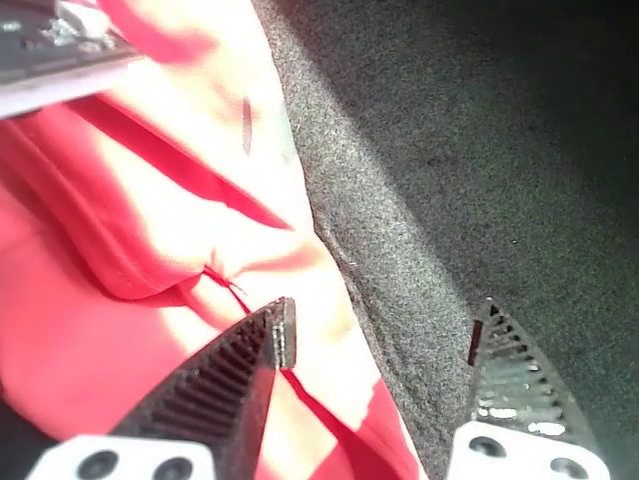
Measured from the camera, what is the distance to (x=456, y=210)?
20.8cm

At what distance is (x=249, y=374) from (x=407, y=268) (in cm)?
11.8

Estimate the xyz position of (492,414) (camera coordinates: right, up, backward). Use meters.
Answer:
(0.034, -0.034, -0.086)

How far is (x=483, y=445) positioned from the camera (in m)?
0.08

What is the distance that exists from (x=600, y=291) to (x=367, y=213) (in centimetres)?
11.2

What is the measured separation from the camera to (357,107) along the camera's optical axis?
213mm

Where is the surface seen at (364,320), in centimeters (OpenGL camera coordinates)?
(2.2, -3.8, -20.0)

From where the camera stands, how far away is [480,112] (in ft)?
0.71

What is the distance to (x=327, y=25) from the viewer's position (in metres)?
0.22

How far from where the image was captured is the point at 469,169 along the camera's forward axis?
212mm

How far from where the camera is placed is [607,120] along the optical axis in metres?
0.22

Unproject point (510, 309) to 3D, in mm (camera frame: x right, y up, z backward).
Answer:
(88, -34, -204)

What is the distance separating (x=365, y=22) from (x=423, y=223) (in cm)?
10.1

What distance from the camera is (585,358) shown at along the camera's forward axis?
0.664ft

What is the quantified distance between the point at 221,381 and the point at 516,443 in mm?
58

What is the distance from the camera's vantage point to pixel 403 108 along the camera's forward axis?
0.703ft

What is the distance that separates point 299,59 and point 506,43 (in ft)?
0.34

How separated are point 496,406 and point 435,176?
137mm
